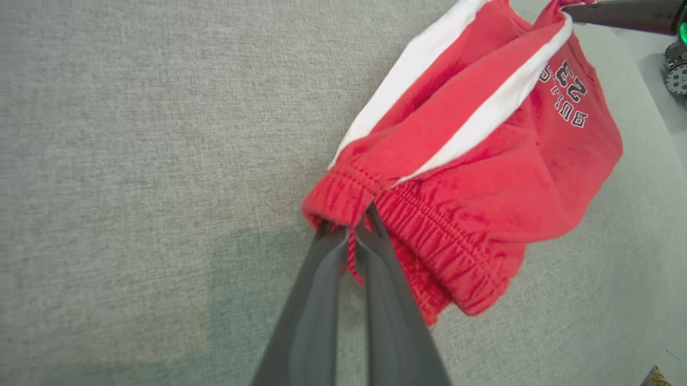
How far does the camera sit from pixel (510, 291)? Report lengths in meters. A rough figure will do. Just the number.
0.16
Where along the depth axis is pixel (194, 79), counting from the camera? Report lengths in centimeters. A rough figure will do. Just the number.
12
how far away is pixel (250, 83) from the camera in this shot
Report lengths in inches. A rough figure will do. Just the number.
5
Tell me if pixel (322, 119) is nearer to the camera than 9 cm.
nope
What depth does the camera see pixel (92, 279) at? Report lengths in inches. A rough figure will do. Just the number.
4
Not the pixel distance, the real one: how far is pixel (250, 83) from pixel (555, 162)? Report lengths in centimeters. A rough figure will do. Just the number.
23
